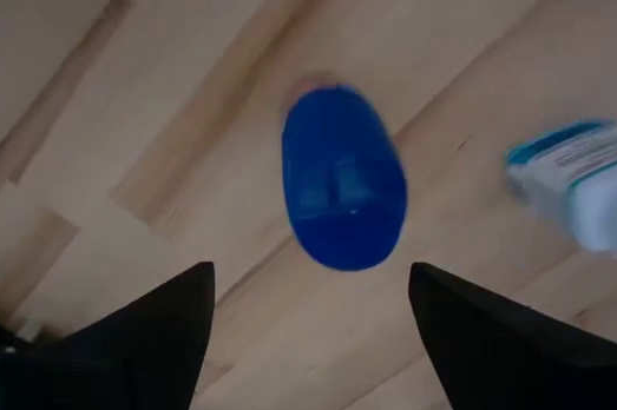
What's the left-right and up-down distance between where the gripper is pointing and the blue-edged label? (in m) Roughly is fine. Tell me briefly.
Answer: Roughly 0.13 meters to the right and 0.02 meters up.
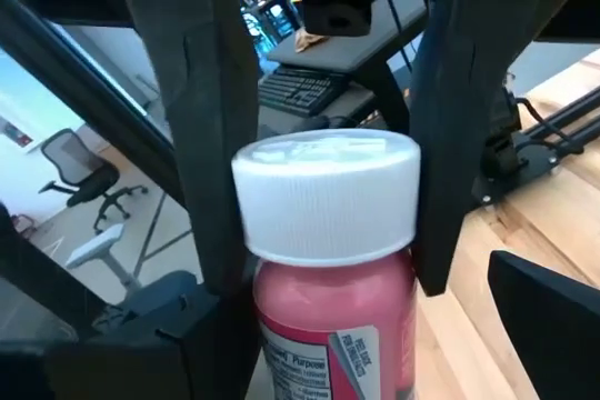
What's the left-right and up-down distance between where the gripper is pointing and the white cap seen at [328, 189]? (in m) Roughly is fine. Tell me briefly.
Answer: Roughly 0.01 meters to the left and 0.04 meters up.
